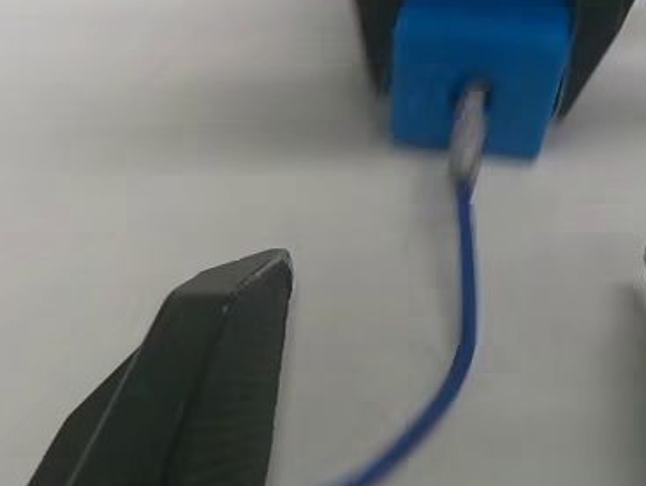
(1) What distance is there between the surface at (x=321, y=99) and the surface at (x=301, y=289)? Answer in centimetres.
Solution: About 4.6 centimetres
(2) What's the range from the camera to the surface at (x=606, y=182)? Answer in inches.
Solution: About 4.6 inches
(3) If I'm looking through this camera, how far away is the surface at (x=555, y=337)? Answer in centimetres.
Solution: About 10.1 centimetres
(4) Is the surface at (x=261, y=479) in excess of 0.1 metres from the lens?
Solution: No
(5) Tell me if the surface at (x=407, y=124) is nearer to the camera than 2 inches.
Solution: No
